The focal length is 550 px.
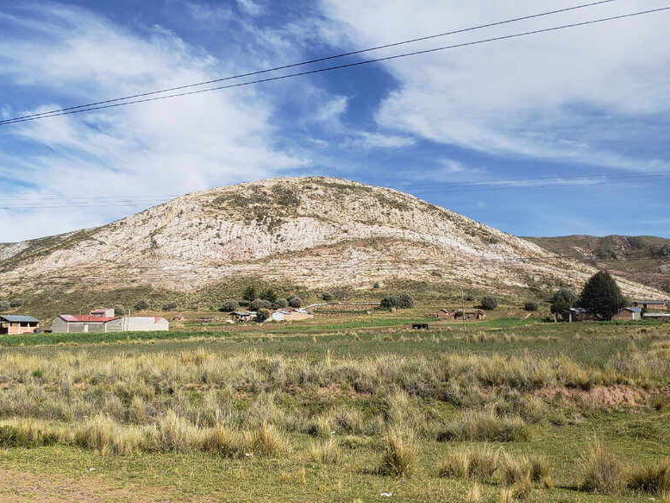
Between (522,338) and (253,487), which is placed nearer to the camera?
(253,487)

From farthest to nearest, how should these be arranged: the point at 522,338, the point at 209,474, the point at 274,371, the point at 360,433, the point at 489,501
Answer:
the point at 522,338, the point at 274,371, the point at 360,433, the point at 209,474, the point at 489,501

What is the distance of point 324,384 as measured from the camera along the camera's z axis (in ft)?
65.4

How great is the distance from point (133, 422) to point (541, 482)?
11358mm

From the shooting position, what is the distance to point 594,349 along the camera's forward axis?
2693 cm

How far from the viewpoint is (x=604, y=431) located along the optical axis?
51.9 ft

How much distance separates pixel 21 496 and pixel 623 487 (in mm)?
10154

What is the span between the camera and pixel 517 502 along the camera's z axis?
8.45 metres

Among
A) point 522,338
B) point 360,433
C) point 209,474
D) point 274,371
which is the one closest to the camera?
point 209,474

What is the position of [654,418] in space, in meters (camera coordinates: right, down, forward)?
(9.02, 4.76, 16.61)

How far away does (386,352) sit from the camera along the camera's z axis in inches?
1081

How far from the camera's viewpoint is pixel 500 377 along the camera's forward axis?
64.2 ft

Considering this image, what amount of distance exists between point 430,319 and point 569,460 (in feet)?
186

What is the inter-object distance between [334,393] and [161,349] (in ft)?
54.3

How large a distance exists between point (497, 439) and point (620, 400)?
18.4 ft

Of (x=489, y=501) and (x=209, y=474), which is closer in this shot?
(x=489, y=501)

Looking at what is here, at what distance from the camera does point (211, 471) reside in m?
10.4

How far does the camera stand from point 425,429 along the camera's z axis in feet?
51.0

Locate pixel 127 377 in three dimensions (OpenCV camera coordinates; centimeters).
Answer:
(-801, 486, 2031)

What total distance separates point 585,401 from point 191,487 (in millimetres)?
13250

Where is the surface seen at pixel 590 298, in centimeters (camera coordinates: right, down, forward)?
(3638, 690, 8290)

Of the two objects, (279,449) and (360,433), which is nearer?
(279,449)

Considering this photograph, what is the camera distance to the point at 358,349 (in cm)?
3016
